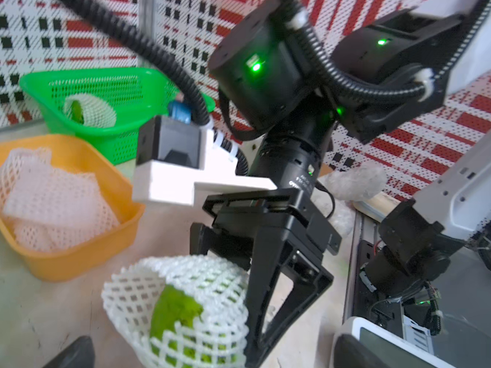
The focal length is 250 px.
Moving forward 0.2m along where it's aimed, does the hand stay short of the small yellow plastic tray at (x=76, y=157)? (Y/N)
Y

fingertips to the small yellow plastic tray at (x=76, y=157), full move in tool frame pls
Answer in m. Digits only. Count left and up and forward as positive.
[0.245, -0.035, 0.372]

